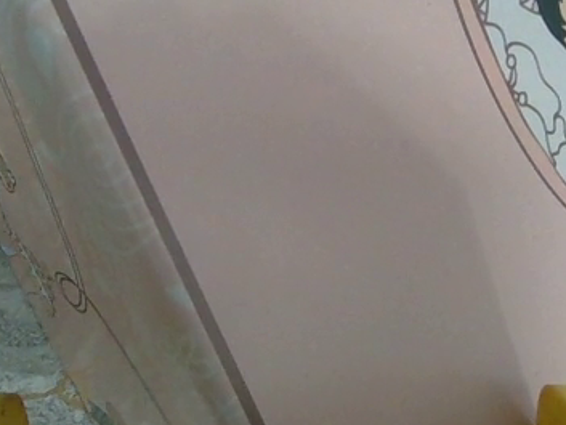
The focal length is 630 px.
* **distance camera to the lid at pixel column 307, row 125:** 80 millimetres
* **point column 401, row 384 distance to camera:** 85 millimetres
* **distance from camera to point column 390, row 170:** 87 millimetres
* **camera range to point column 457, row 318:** 92 millimetres
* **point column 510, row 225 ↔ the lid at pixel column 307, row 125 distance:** 41 millimetres
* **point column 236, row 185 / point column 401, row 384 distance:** 35 millimetres
